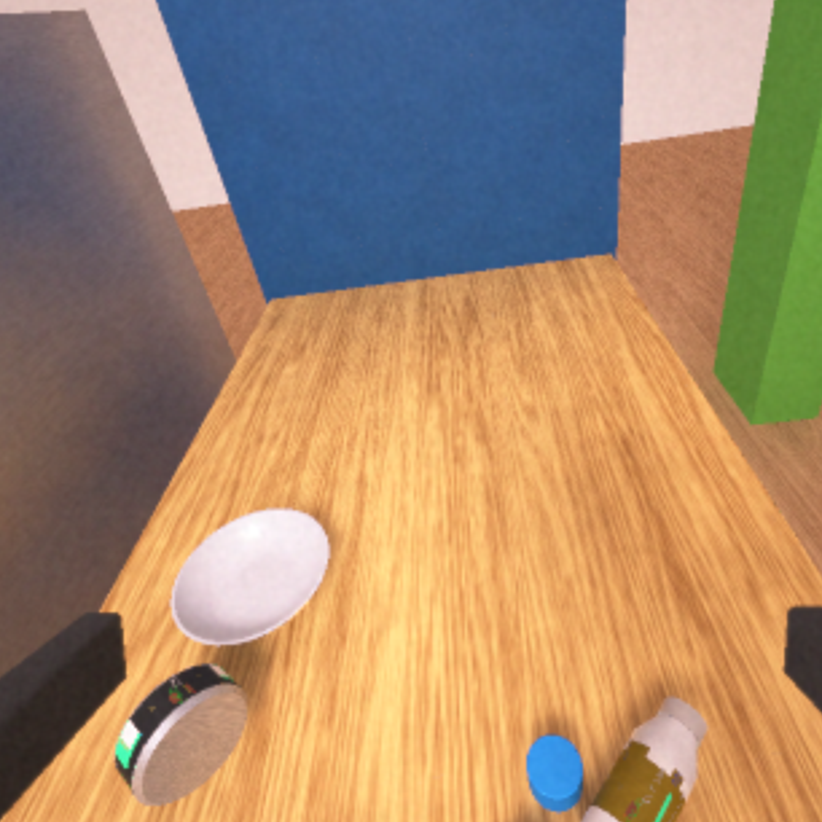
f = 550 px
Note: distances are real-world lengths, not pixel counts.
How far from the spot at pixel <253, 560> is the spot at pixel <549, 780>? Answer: around 35 centimetres
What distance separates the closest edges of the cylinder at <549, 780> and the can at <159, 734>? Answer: around 21 centimetres
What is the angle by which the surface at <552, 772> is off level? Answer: around 0°
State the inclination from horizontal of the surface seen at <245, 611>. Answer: around 2°
